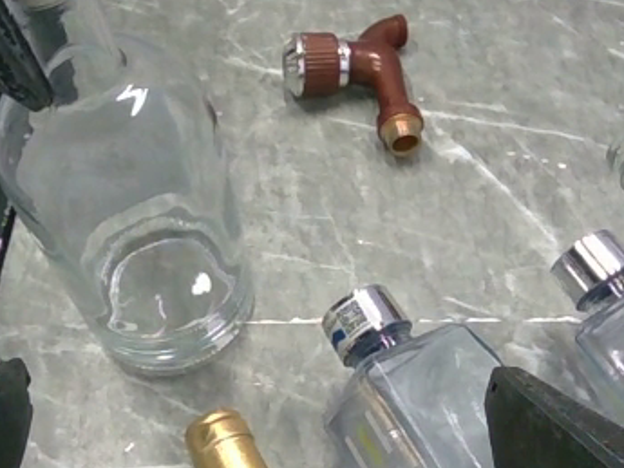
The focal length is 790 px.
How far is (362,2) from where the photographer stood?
55.3 centimetres

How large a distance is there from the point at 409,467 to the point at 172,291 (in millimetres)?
128

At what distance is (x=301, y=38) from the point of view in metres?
0.48

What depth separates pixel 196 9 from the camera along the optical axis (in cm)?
55.9

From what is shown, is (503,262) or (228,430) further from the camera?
(503,262)

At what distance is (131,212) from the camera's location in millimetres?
304

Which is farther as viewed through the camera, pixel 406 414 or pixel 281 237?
pixel 281 237

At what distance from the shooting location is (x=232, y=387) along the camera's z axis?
1.297ft

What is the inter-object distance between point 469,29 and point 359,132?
11.4 cm

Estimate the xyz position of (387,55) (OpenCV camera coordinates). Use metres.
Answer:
(0.046, -0.108, 0.489)

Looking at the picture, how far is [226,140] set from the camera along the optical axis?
0.49m

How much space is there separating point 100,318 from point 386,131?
0.20 meters

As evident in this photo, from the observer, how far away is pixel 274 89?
0.51 m

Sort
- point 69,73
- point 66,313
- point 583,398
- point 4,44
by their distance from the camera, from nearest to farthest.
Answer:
point 4,44
point 69,73
point 583,398
point 66,313

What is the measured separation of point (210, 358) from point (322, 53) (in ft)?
0.65

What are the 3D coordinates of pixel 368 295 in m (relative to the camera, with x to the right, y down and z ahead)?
(0.024, 0.027, 0.337)

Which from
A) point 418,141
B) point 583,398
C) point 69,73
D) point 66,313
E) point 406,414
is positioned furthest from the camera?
point 418,141

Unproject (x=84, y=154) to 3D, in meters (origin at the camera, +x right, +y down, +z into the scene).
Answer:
(-0.084, -0.029, 0.288)

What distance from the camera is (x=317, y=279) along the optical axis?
0.43 metres

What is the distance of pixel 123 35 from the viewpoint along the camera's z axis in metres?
0.30

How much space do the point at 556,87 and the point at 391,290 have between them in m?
0.18

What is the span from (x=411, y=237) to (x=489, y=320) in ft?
0.21

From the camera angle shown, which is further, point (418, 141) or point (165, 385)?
point (418, 141)
